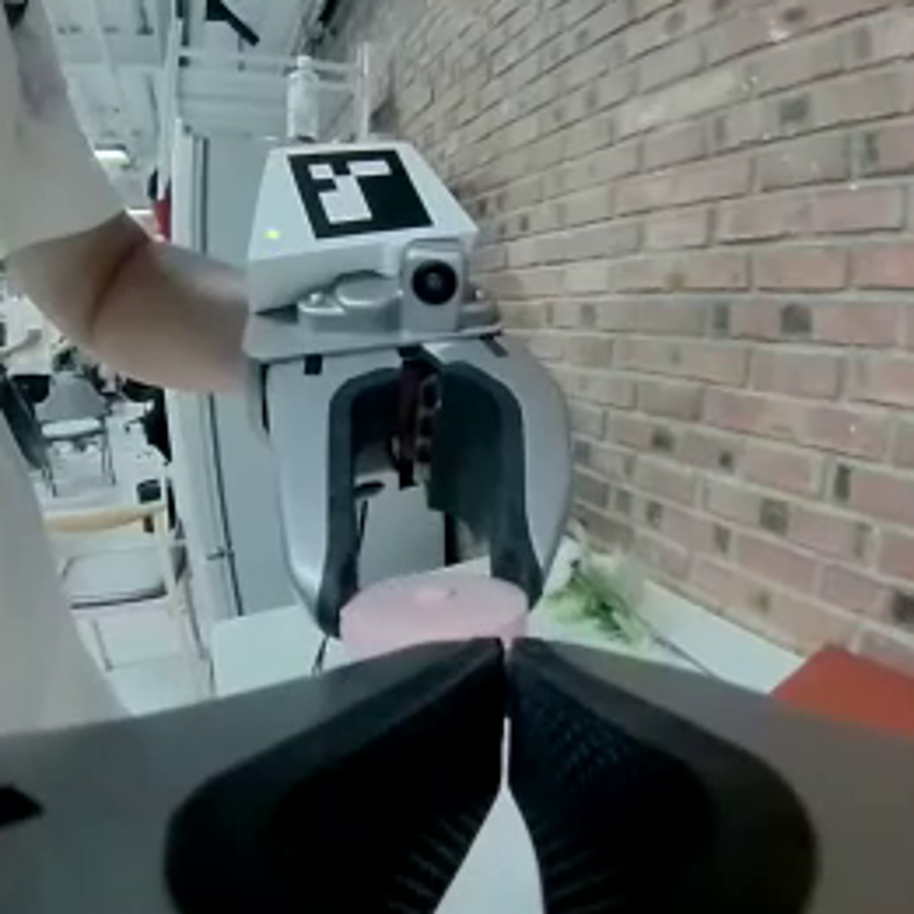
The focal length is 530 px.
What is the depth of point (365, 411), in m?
0.20
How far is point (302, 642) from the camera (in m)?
0.62
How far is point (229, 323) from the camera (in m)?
0.31
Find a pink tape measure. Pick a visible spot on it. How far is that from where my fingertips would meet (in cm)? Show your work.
Where the fingertips would meet: pixel (487, 638), depth: about 10.7 cm
Pink tape measure: pixel (425, 611), depth: about 12.9 cm
Ahead = object depth - fingertip depth = 12.9 - 10.7 = 2.2 cm
Right of the fingertips: about -1.7 cm
Down from the fingertips: about 0.4 cm
Straight-line distance = sqrt(ahead^2 + right^2 + down^2) = sqrt(2.2^2 + (-1.7)^2 + 0.4^2) = 2.8 cm
